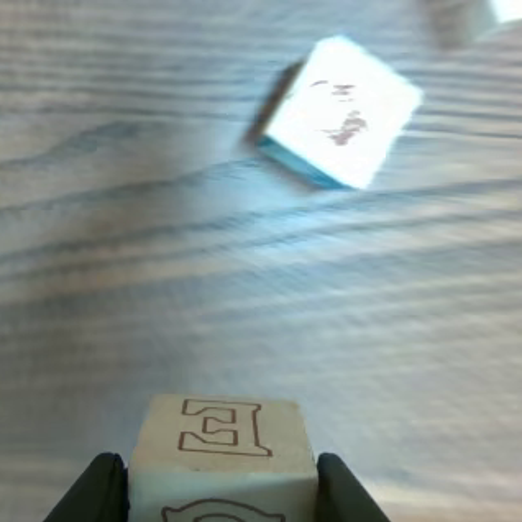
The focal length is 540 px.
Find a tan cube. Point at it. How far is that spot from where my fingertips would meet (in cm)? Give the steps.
Where the fingertips would meet: at (198, 485), depth: about 9.5 cm
Tan cube: at (222, 465), depth: about 8.4 cm
Ahead = object depth - fingertip depth = 8.4 - 9.5 = -1.1 cm
Right of the fingertips: about 0.4 cm
Down from the fingertips: about -0.7 cm
Total distance = sqrt(ahead^2 + right^2 + down^2) = sqrt((-1.1)^2 + 0.4^2 + (-0.7)^2) = 1.4 cm
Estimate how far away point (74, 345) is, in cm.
18.5
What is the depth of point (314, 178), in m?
0.167
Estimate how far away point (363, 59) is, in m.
0.144
